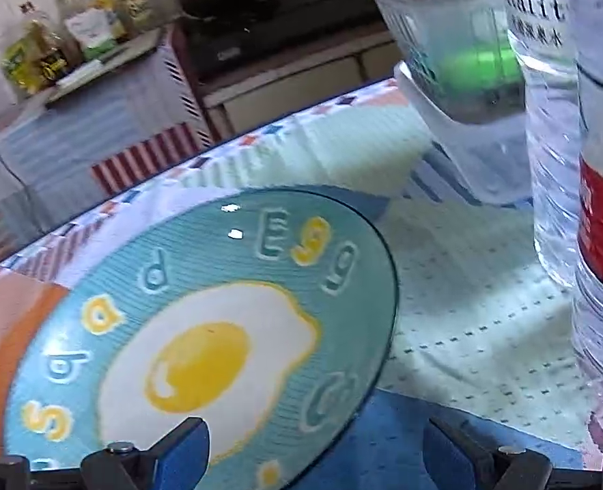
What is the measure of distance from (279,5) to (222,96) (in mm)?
325

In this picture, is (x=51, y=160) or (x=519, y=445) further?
(x=51, y=160)

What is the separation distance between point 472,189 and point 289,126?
0.21 m

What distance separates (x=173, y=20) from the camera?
1331 mm

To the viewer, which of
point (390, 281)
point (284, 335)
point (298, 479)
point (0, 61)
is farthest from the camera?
point (0, 61)

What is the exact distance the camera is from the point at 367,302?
0.659 feet

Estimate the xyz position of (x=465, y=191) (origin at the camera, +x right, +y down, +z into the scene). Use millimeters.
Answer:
(92, -32, 276)

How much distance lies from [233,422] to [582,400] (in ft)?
0.45

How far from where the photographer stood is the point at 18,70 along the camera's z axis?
4.314ft

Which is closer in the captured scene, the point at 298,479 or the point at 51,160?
the point at 298,479

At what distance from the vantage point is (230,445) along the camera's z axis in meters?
0.19

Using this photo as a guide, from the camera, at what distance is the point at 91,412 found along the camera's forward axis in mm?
229

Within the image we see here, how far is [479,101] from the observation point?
21.7cm

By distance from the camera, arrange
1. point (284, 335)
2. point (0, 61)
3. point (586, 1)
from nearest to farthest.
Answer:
point (586, 1), point (284, 335), point (0, 61)

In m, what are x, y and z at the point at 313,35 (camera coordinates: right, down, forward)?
(0.026, -0.502, 1.137)

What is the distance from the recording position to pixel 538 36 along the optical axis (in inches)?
5.42

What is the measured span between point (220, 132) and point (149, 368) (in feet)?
3.23

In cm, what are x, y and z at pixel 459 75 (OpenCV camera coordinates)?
(7.0, -7.8, 21.4)

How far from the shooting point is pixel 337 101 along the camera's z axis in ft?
1.44

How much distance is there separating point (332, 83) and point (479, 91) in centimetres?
99.9

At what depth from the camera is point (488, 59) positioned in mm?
203

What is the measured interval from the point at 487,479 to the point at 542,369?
103mm

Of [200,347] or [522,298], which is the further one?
[200,347]
